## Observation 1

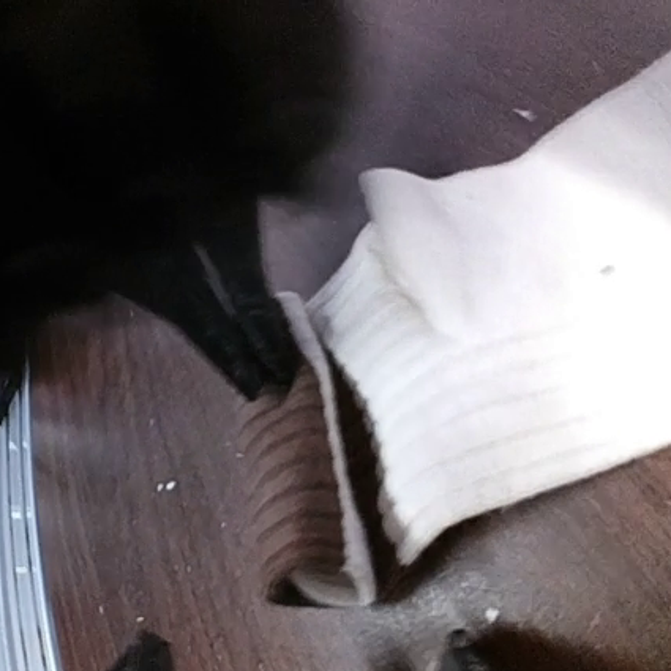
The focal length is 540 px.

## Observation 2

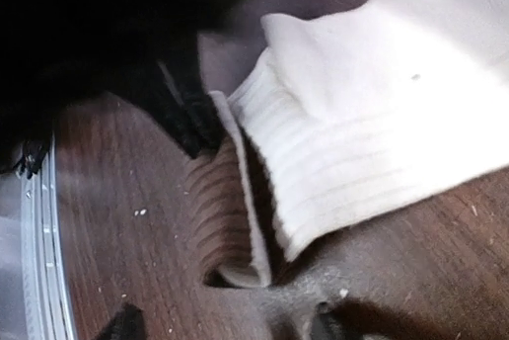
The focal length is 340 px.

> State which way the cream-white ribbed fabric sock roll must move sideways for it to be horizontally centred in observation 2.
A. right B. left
B
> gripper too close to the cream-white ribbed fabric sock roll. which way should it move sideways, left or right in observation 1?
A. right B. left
B
